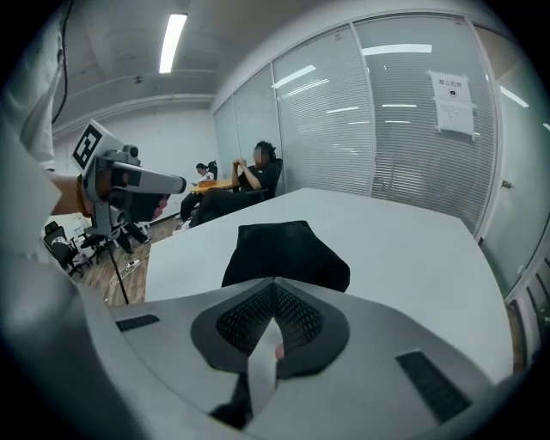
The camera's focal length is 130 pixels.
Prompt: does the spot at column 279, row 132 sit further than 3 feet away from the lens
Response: yes

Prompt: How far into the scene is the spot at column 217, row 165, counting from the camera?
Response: around 9.6 feet

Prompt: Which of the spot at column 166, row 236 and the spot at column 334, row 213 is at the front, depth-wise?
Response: the spot at column 334, row 213

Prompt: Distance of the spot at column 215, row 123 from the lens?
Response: around 8.1 feet

